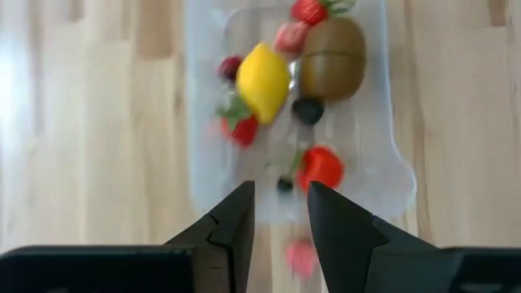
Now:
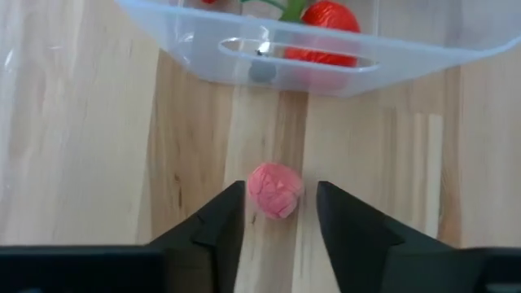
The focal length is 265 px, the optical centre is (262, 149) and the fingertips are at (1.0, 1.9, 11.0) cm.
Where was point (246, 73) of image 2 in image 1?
[275, 188]
